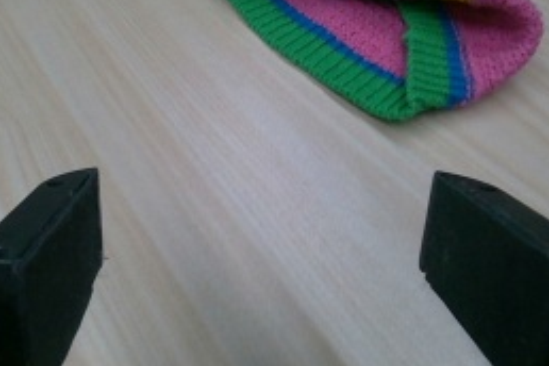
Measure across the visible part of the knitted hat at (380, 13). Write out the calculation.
Real size ≈ 12.3 cm
Opposite edges: (241, 13), (539, 13)
Apparent size = 539 − 241 = 298 px
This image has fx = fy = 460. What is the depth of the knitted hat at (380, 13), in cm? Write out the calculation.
Distance from the camera = focal length × real size / apparent size = 460 × 12.3 / 298 = 19.0 cm
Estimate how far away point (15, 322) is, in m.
0.065
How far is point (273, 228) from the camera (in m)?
0.159
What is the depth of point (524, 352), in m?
0.069
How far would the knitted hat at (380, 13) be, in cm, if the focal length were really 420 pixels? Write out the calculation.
Distance from the camera = focal length × real size / apparent size = 420 × 12.3 / 298 = 17.3 cm
